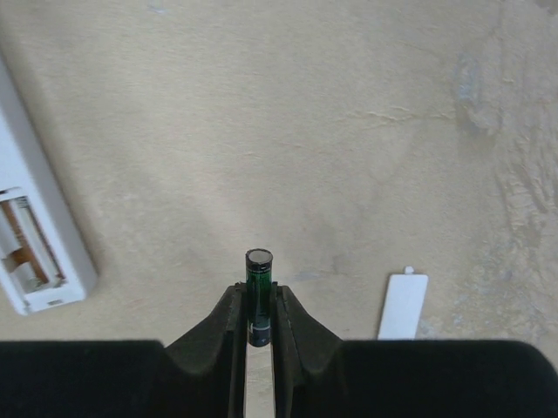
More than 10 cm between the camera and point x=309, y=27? Yes.
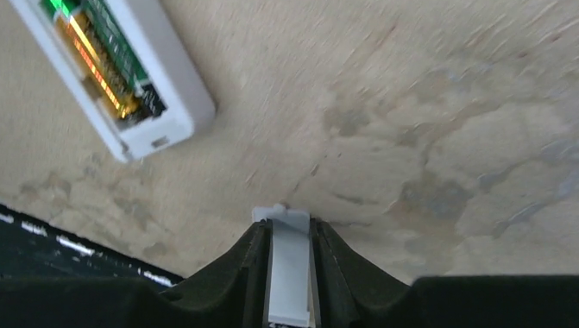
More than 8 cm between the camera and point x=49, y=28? Yes.
